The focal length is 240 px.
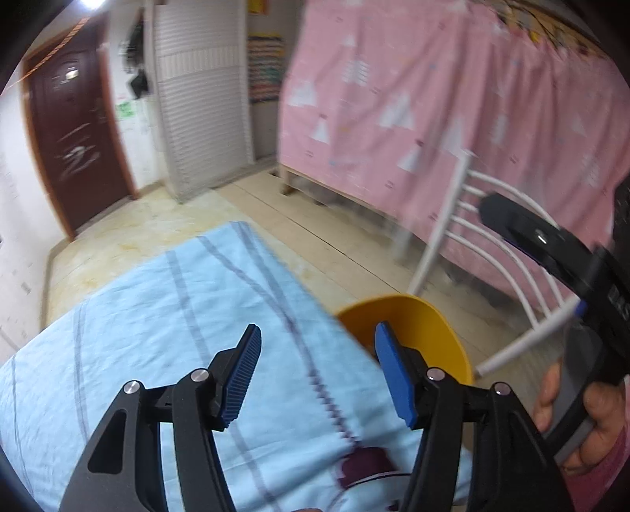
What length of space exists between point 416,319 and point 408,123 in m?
1.000

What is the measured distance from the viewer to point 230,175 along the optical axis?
1.935m

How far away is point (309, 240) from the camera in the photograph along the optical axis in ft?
4.740

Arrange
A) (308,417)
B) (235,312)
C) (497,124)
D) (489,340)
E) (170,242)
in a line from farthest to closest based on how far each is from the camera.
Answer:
(170,242) → (489,340) → (497,124) → (235,312) → (308,417)

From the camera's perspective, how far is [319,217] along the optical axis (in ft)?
5.272

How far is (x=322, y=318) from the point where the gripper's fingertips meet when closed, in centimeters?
9.4

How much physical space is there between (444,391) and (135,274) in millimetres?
323

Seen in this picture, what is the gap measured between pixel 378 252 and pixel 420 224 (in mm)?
346

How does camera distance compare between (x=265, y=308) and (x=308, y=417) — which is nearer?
(x=308, y=417)

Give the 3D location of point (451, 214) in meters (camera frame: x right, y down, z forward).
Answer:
(0.277, -0.112, 0.433)

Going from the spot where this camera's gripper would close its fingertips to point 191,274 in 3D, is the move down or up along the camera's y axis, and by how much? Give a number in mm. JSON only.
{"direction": "up", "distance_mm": 28}

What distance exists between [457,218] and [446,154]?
27.77 inches

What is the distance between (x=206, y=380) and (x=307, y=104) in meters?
1.540

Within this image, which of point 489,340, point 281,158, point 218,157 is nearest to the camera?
point 489,340

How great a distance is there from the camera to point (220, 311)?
0.724ft

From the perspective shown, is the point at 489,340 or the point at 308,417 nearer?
the point at 308,417

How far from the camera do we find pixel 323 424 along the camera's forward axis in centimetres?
15.5

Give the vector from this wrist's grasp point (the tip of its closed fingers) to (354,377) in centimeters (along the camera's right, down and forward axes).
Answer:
(3.2, 5.6, 5.5)

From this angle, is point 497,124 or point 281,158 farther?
point 281,158

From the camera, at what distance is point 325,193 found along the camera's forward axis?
1575 millimetres

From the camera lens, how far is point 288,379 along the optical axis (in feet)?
0.597

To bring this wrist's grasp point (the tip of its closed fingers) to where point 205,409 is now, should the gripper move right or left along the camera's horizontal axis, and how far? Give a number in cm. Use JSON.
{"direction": "left", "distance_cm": 3.4}

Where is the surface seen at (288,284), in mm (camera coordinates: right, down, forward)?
(-28, 17, 246)

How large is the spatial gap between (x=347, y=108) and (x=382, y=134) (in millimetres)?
248

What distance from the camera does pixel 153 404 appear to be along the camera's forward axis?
60mm

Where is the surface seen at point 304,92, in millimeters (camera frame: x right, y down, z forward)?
(-71, -1073, 1186)

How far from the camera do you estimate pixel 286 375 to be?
18.4 cm
